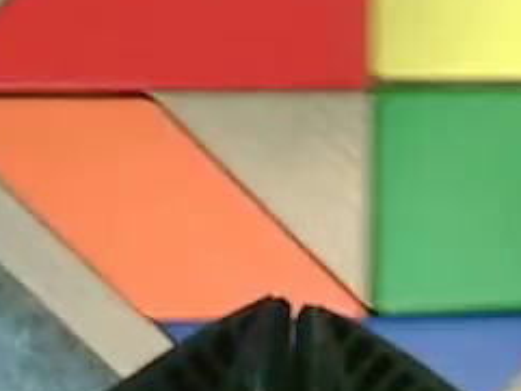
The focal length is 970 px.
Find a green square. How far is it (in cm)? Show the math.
Pixel: (483, 167)
Edge pixels: (478, 87), (482, 310)
Span in the image = √((482 − 478)² + (310 − 87)²) = 223 px
Physical span ≈ 3.6 cm
Depth = focal length × physical span ÷ span in the image = 970 × 3.6 ÷ 223 = 15.7 cm
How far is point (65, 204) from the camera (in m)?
0.152
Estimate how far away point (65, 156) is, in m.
0.151
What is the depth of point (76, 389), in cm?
16.4
